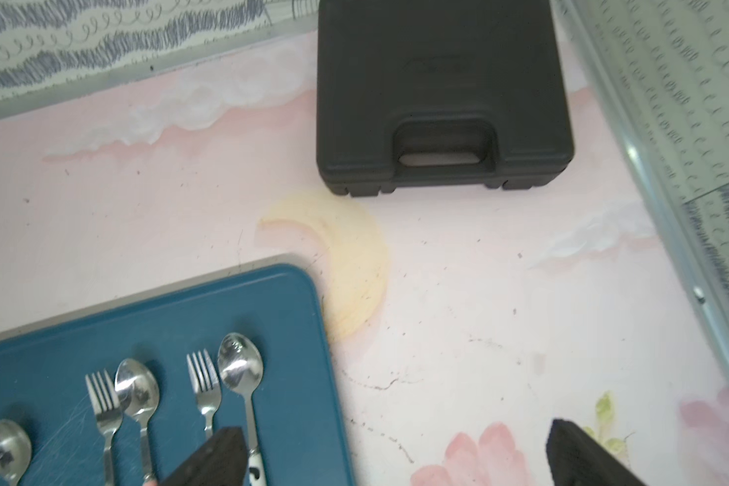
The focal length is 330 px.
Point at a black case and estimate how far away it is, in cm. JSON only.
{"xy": [441, 70], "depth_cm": 31.1}
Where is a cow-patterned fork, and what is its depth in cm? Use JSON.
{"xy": [108, 416], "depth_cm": 30.3}
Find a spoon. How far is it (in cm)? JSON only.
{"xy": [7, 445], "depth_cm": 29.3}
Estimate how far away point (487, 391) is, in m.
0.308
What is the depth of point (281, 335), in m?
0.320
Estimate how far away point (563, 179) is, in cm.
36.0
